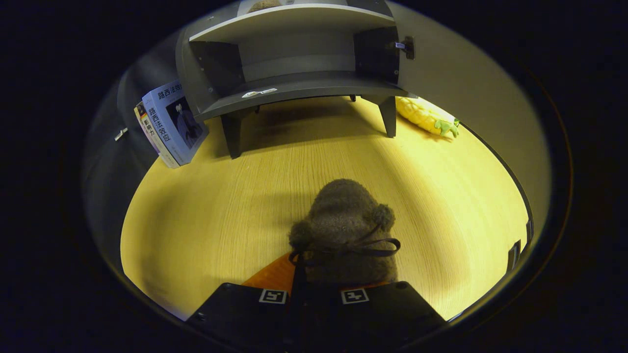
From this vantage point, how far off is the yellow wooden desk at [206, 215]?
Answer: 192 millimeters.
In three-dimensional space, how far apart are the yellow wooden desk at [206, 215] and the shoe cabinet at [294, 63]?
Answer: 496 millimeters.
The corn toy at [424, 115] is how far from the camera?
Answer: 287 millimeters.
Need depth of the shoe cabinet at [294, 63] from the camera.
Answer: 346 millimeters.
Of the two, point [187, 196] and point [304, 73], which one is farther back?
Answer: Point [304, 73].
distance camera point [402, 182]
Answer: 222 millimeters.
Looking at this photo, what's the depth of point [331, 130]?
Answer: 316 millimeters.
